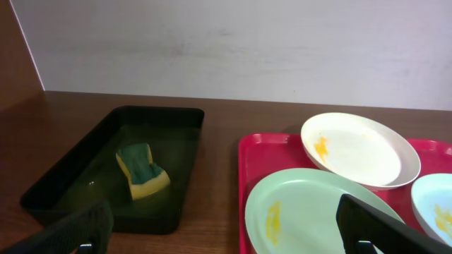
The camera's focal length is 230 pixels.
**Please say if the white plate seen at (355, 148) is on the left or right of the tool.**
right

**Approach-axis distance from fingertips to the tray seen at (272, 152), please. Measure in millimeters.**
285 millimeters

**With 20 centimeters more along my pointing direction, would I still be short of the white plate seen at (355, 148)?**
yes

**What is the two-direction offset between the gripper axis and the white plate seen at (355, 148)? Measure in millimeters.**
right 236 millimeters / down 145 millimeters

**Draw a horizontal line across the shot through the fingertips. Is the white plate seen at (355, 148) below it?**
no

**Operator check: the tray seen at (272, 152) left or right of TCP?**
right

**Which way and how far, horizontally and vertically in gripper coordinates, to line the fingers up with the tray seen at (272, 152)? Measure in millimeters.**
right 83 millimeters / down 153 millimeters

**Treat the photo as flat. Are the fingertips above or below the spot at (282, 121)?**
below

